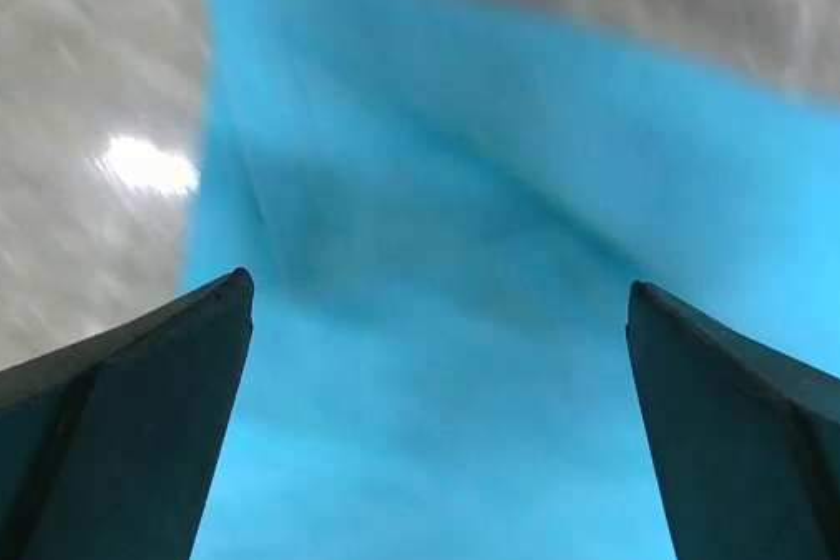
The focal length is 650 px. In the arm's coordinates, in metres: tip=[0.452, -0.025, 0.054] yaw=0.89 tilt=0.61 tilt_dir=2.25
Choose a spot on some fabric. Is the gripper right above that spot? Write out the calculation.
Fabric: pixel (445, 176)
Where the gripper would land: (424, 239)
Offset right in the picture ≈ 0.006 m
Offset up in the picture ≈ 0.019 m
Picture right, in the arm's axes = (cos(yaw), sin(yaw)) = (cos(0.89), sin(0.89)) = (0.629, 0.777)
Picture up, in the arm's axes = (-sin(yaw), cos(yaw)) = (-0.777, 0.629)
Move = offset right × picture right + offset up × picture up = 0.006 × (0.629, 0.777) + 0.019 × (-0.777, 0.629) = (-0.011, 0.017) m
Target = tip + move = (0.452, -0.025) + (-0.011, 0.017) = (0.441, -0.008) m
Distance to move = √((-0.011)² + 0.017²) = 0.02025 m
Lined up (within 0.02 m)? 0.02025 ≥ 0.02, so no
